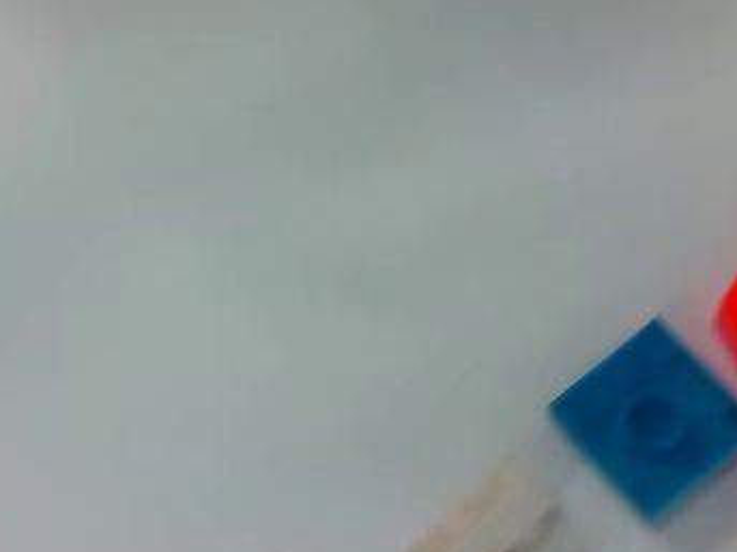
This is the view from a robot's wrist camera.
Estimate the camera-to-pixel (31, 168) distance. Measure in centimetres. 33.8 cm
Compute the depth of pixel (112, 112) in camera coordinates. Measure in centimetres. 34.1 cm
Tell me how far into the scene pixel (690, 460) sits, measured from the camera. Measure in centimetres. 28.5 cm
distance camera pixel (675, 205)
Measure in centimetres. 31.3 cm
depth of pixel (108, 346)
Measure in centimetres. 31.8 cm
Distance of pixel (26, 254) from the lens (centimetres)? 33.0 cm
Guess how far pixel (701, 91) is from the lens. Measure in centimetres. 32.2 cm
